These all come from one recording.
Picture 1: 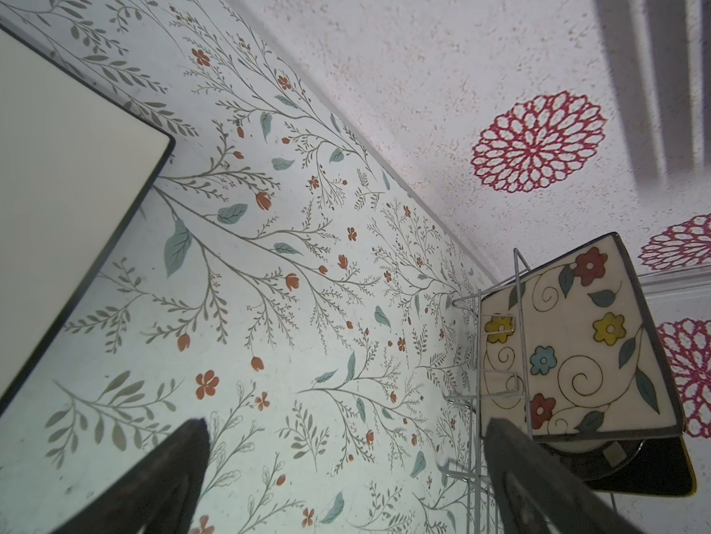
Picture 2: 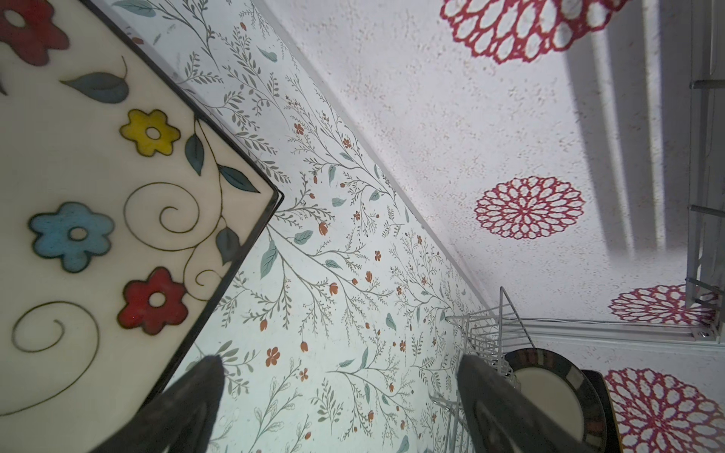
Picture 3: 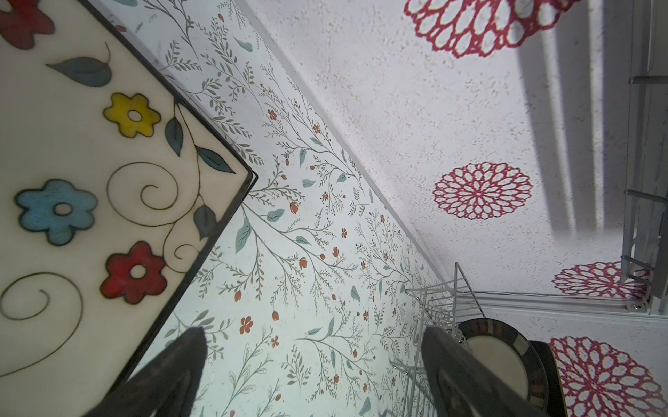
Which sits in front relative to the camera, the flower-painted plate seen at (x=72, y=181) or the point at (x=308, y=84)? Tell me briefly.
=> That's the flower-painted plate seen at (x=72, y=181).
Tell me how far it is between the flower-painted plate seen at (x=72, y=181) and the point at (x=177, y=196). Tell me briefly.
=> About 6.3 cm, straight-line.
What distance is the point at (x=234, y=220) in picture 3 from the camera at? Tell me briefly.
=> 26.7 cm from the camera.
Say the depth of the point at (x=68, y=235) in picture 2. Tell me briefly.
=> Around 15.0 cm.
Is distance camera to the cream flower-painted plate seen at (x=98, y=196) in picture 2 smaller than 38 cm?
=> yes
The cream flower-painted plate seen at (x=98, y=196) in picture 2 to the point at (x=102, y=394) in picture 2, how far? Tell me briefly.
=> That's roughly 11.0 cm.
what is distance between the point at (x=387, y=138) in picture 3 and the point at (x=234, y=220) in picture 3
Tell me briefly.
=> Somewhere around 34.2 cm.
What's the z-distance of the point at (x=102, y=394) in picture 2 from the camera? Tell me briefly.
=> It's about 14.4 cm away.
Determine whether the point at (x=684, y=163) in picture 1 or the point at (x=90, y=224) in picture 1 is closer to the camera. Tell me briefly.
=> It looks like the point at (x=90, y=224) in picture 1 is nearer.
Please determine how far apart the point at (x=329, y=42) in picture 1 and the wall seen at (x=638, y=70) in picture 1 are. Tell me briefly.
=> Close to 36.5 cm.
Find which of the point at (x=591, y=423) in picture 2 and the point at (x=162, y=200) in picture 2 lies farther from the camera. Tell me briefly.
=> The point at (x=591, y=423) in picture 2 is further away.
